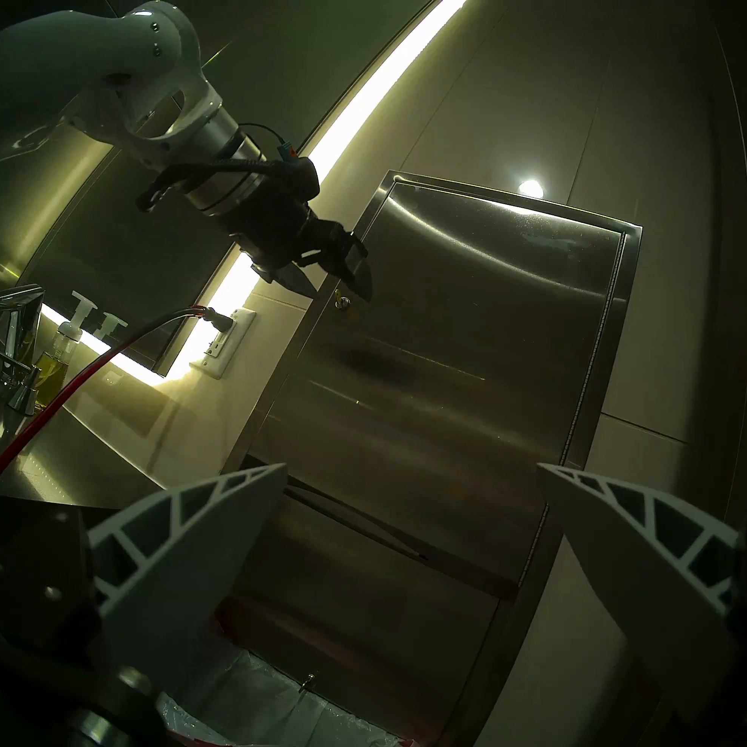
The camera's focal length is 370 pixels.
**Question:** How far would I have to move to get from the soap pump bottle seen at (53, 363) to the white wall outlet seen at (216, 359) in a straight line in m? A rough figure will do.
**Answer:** 0.29m.

